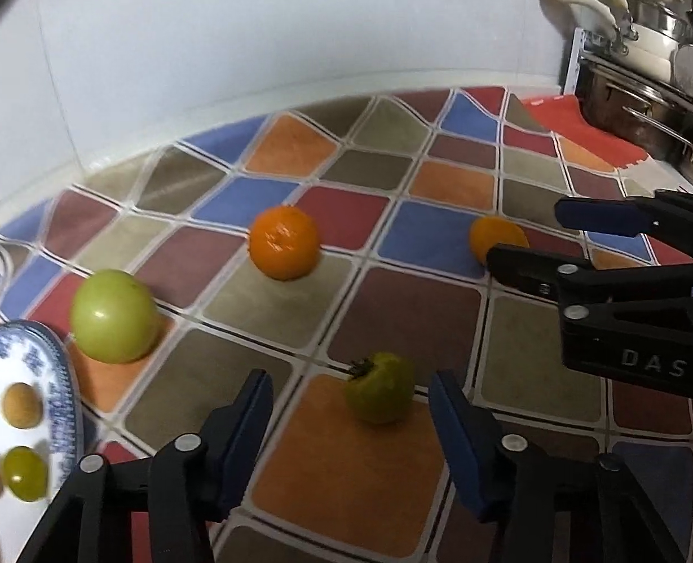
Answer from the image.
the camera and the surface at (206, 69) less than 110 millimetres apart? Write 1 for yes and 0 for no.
0

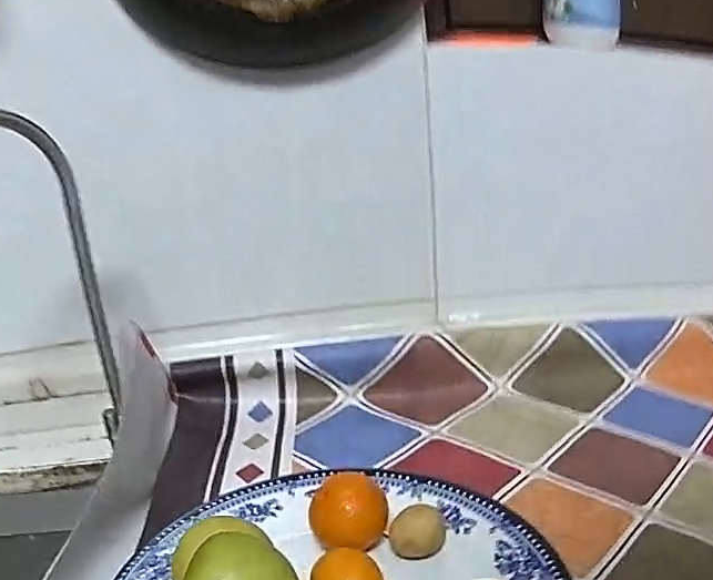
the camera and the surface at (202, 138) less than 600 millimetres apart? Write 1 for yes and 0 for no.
1

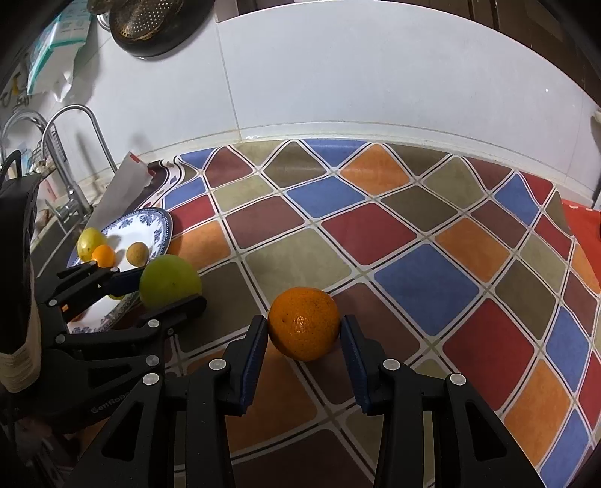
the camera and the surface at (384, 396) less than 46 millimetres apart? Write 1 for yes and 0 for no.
0

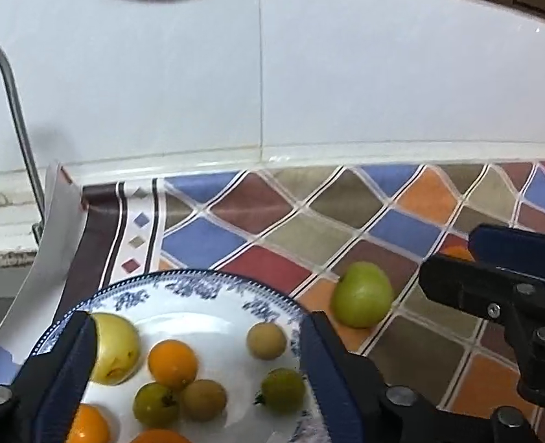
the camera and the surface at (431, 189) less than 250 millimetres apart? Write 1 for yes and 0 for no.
0

